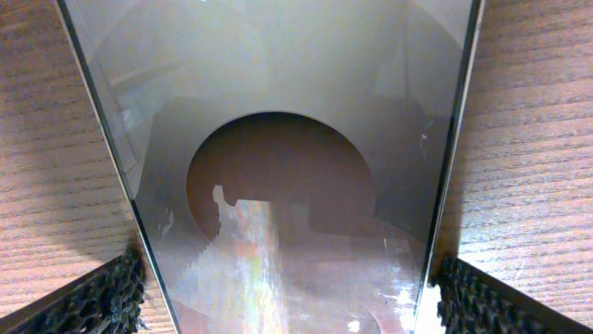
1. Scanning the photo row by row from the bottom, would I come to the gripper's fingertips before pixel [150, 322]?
no
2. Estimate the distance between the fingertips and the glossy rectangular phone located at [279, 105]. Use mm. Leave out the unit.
54
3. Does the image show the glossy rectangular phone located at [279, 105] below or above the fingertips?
above
